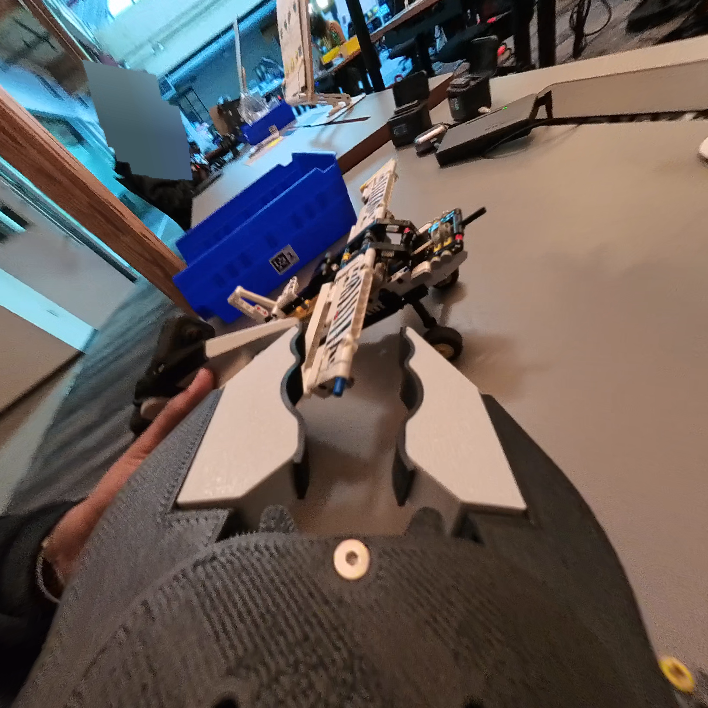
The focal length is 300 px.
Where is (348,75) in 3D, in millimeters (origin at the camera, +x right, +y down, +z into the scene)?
(-65, -3180, 3395)

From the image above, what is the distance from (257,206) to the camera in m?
0.56

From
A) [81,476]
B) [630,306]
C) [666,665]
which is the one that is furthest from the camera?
[81,476]

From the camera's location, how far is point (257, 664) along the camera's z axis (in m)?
0.04

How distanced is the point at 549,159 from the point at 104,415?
2875mm

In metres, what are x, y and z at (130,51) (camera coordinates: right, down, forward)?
(-3.250, -4.397, 4.317)

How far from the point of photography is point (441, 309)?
28.0cm

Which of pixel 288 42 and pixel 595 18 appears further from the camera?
pixel 595 18

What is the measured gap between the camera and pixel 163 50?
4378 millimetres

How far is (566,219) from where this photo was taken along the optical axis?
0.912 feet

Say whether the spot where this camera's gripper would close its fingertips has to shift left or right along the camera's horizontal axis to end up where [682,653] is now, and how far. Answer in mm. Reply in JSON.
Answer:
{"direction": "right", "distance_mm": 124}

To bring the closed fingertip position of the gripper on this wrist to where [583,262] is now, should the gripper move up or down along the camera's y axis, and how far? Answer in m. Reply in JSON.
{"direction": "up", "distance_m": 0.059}

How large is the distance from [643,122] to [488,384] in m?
0.36

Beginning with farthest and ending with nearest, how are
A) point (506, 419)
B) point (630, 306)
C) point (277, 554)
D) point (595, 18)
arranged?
point (595, 18)
point (630, 306)
point (506, 419)
point (277, 554)

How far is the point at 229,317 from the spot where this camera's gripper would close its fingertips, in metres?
0.37

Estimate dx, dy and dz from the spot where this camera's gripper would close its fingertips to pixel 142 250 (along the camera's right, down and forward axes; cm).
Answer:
(-112.3, -53.5, 142.5)

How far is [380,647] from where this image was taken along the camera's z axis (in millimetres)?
41

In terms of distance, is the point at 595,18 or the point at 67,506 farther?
the point at 595,18

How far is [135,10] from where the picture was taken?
4.09m

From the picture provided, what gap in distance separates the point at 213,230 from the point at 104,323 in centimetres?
446.2

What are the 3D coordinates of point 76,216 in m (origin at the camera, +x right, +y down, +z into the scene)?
(-1.313, -0.649, 1.403)

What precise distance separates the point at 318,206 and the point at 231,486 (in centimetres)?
43.4

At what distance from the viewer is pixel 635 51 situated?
41.2cm

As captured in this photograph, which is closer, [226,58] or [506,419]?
[506,419]

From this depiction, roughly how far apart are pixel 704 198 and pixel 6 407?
5.20 m

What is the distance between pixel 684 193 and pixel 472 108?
41.1cm

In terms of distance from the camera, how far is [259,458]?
0.07 metres
